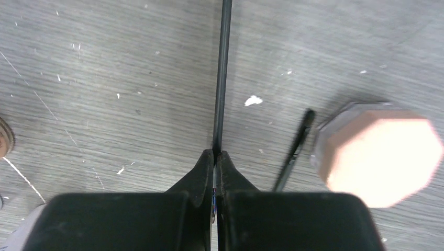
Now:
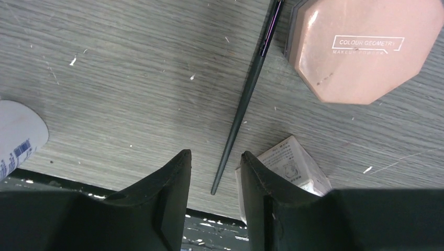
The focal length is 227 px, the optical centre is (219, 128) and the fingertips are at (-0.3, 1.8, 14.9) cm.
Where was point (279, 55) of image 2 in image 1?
[305, 160]
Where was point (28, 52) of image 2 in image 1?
[80, 165]
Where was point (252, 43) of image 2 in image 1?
[282, 152]
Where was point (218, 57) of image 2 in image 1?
[253, 164]
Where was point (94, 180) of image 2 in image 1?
out of view
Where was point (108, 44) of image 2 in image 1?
[154, 157]
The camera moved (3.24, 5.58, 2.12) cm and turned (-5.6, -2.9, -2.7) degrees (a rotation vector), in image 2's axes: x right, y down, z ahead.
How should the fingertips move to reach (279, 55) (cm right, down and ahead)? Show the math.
In image 1: (305, 160)
Lens distortion: small
Without the rotation = (305, 160) rotated by (5.6, 2.9, 2.7) degrees = (316, 142)
Parallax in y = 142 - 55 = 87 px
Pixels from centre = 142 - 128 = 14 px
Depth = (focal length * move down - pixels from centre * move ahead) / parallax = (227 * 5.58 - 14 * 2.12) / 87 = (1266.66 - 29.68) / 87 = 1236.98 / 87 = 14.2 cm
Right of the camera = (x - centre x) * depth / focal length = (279 - 219) * 14.2 / 227 = 3.8 cm
Down from the camera = (y - centre y) * depth / focal length = (55 - 128) * 14.2 / 227 = -4.6 cm
From the fingertips = (right, down, depth) - fingertips = (3.8, -4.6, 14.2) - (-0.3, 1.8, 14.9) = (4.1, -6.4, -0.7) cm
Between the fingers? no
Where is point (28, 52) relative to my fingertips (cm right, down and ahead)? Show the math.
In image 1: (80, 165)
Lens distortion: small
Without the rotation = (80, 165) rotated by (5.6, 2.9, 2.7) degrees = (96, 136)
Parallax in y = 136 - 52 = 84 px
Pixels from centre = 136 - 128 = 8 px
Depth = (focal length * move down - pixels from centre * move ahead) / parallax = (227 * 5.58 - 8 * 2.12) / 84 = (1266.66 - 16.96) / 84 = 1249.7 / 84 = 14.9 cm
Right of the camera ~ -12.7 cm
Down from the camera ~ -5.1 cm
From the fingertips = (right, down, depth) - fingertips = (-12.7, -5.1, 14.9) - (-0.3, 1.8, 14.9) = (-12.4, -6.9, 0.0) cm
Between the fingers? no
